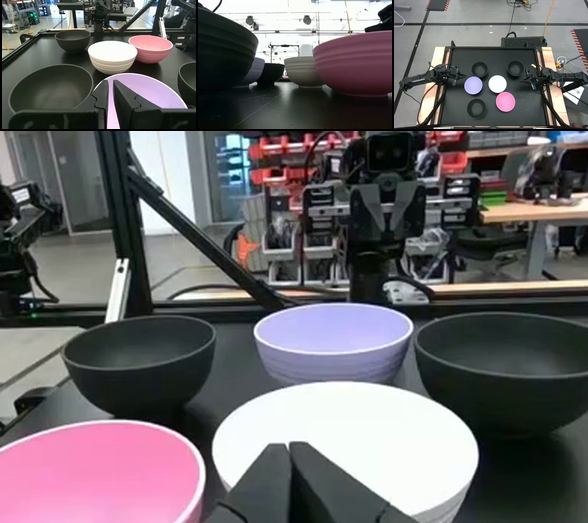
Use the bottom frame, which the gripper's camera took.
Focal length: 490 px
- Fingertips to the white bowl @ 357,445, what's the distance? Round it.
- 9 inches
